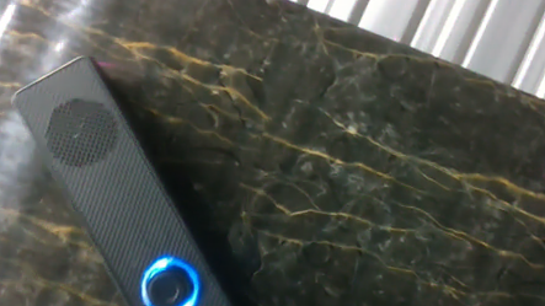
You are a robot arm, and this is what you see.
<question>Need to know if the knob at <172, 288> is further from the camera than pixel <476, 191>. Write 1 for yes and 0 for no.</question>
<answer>0</answer>
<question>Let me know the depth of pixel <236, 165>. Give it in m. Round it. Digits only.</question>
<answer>0.40</answer>
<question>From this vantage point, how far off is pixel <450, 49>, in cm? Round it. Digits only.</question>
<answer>40</answer>
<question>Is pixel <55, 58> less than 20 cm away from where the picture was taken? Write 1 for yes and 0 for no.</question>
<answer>0</answer>
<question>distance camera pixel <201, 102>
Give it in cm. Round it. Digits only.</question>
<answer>41</answer>
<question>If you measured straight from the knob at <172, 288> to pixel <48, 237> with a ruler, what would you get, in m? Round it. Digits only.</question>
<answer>0.12</answer>
